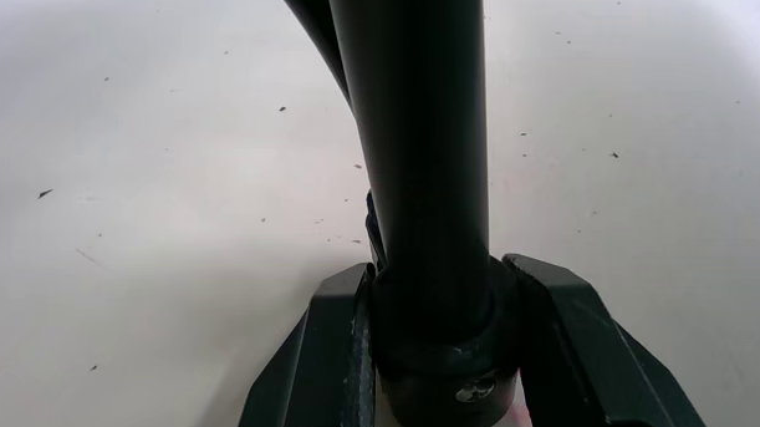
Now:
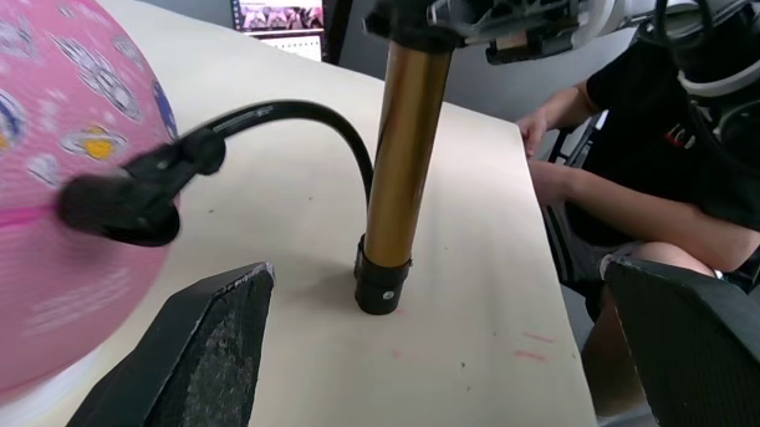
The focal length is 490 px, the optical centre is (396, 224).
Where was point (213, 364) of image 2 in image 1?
on the gripper
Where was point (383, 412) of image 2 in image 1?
out of view
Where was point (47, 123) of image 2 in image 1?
out of view
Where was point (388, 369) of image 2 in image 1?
out of view
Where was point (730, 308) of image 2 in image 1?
on the gripper
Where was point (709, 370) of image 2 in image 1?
on the gripper
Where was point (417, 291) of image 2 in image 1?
hidden
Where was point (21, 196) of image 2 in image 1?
out of view
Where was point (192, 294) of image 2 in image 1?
on the gripper
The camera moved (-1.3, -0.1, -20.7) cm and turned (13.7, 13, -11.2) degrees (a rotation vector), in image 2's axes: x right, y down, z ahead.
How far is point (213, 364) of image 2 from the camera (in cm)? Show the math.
In image 1: it moves with the camera, so can't triangulate
Depth ≈ 7.0 cm
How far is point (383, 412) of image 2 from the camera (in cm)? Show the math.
In image 1: out of view, so can't triangulate
Depth ≈ 22.4 cm
